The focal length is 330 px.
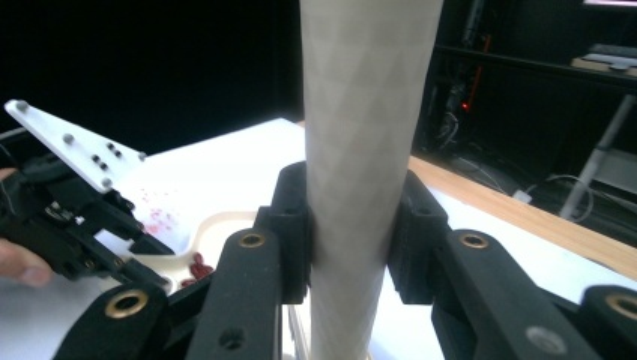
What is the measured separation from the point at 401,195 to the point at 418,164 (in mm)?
494

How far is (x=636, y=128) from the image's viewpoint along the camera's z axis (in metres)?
1.196

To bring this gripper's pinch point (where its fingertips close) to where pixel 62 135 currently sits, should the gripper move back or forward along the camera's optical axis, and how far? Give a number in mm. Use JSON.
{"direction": "forward", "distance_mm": 96}

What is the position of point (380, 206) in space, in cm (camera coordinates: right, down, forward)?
(1.5, 0.6, 7.6)

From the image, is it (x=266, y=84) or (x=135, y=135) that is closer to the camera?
(x=135, y=135)

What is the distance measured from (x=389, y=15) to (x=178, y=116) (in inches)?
45.07

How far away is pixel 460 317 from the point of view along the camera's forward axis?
68 millimetres

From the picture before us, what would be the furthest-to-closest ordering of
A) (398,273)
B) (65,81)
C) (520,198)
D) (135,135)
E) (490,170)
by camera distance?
1. (490,170)
2. (520,198)
3. (135,135)
4. (65,81)
5. (398,273)

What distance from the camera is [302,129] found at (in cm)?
62.5

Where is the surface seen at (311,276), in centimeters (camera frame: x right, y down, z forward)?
(-0.2, 2.9, 9.6)

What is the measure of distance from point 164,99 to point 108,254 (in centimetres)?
88.6

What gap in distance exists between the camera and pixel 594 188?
54.92 inches

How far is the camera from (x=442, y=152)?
1.855 metres

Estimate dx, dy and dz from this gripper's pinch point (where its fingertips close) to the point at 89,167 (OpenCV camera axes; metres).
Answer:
(-0.161, -0.015, 0.104)

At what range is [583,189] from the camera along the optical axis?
131.4 cm

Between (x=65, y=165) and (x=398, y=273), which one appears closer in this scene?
(x=398, y=273)

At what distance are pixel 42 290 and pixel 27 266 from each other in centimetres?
9.6

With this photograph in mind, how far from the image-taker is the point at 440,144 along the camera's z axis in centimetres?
182.4

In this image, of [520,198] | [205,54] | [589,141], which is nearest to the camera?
[205,54]

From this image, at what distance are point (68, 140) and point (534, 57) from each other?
6.192 ft

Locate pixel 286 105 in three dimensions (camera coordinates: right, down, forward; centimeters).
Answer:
(-14.5, -33.8, 149.4)

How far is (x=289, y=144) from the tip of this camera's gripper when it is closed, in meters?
0.464

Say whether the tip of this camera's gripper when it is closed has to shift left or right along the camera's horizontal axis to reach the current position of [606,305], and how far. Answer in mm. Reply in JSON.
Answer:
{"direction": "right", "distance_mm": 41}

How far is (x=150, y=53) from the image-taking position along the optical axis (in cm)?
94.1

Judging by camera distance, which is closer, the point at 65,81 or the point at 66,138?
the point at 66,138

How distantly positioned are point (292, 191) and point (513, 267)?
5.3 cm

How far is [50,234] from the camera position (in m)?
0.226
